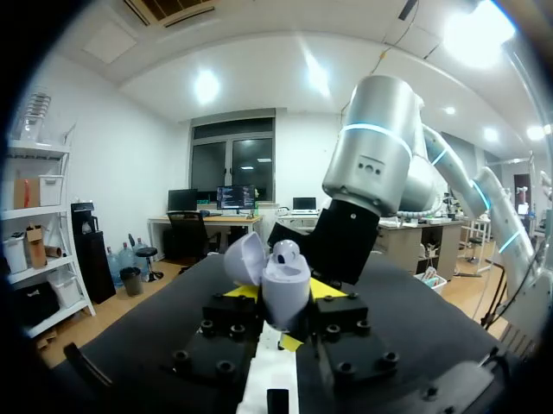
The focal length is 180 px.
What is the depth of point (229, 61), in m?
1.426
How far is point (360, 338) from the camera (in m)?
0.061
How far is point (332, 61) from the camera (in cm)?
147.7
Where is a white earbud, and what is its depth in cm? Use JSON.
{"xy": [285, 250], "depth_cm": 10.3}
